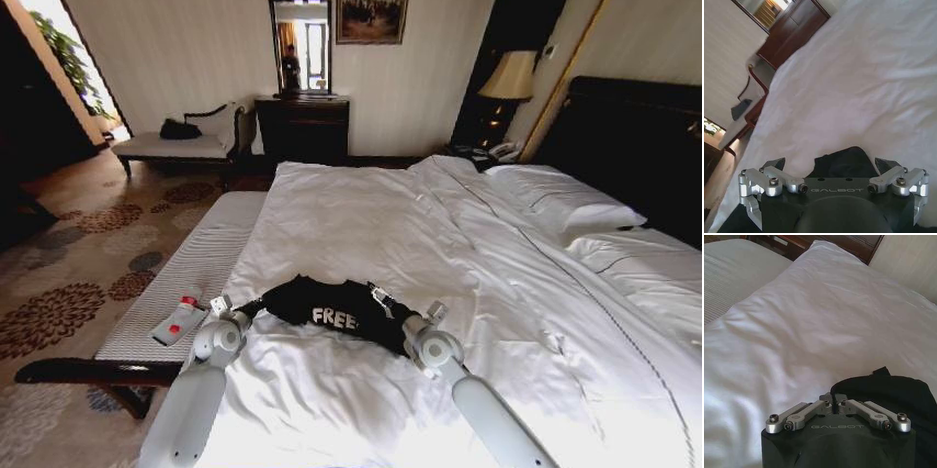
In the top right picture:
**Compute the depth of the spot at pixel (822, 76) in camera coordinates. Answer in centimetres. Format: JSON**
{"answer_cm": 63.0}

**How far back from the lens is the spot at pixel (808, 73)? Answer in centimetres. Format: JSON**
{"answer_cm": 77.1}

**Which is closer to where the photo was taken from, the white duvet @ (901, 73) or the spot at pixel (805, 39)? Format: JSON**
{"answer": "white duvet @ (901, 73)"}

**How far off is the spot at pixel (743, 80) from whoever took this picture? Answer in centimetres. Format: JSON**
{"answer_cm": 351.1}

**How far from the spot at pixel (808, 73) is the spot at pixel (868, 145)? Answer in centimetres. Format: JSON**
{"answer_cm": 52.8}

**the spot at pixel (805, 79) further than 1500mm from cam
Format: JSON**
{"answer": false}

